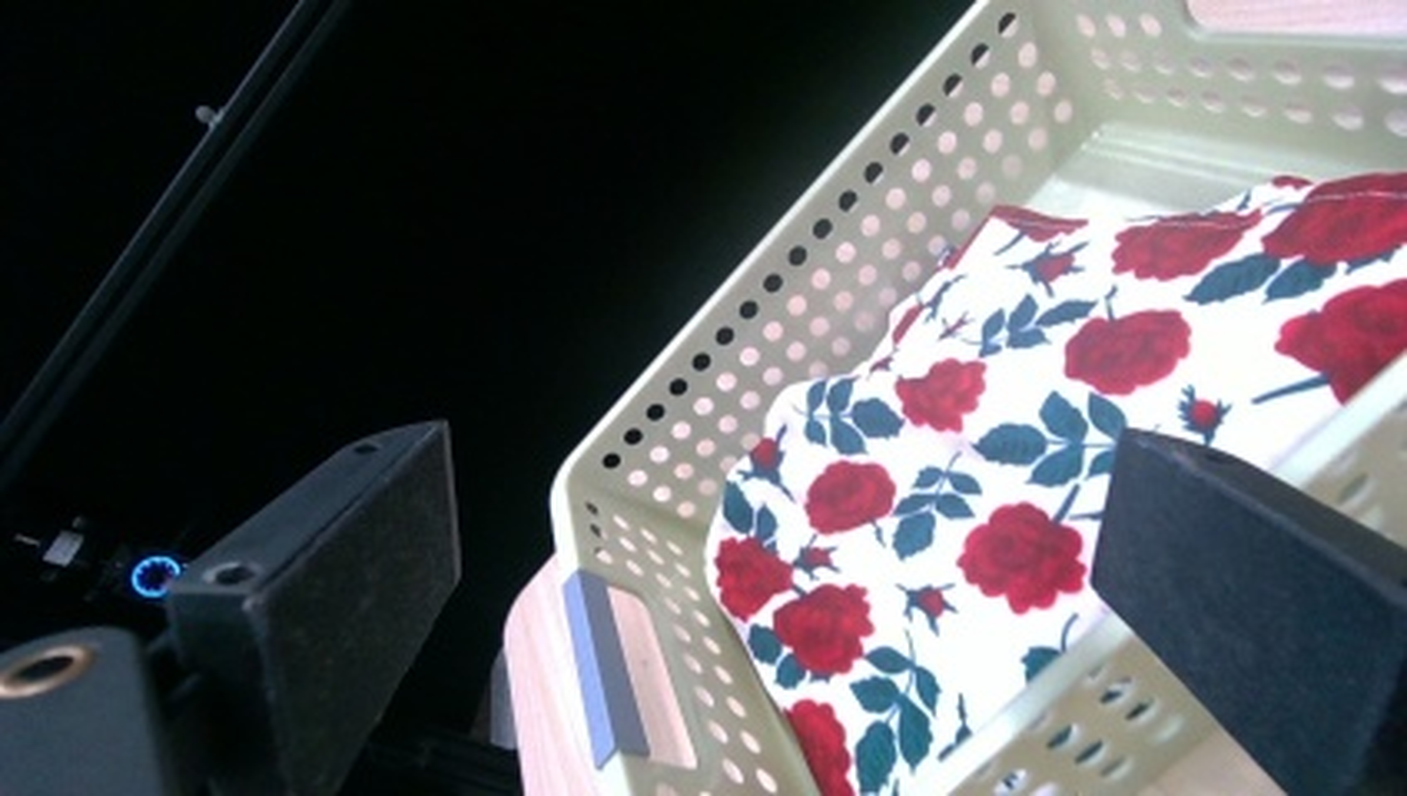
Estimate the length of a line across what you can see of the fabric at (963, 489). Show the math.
Physical size ≈ 23.1 cm
Opposite edges: (760, 678), (1298, 180)
Size in pixels = √((1298 − 760)² + (678 − 180)²) = 733 px
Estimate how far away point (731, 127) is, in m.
0.914
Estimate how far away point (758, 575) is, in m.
0.271
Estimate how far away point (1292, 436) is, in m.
0.174
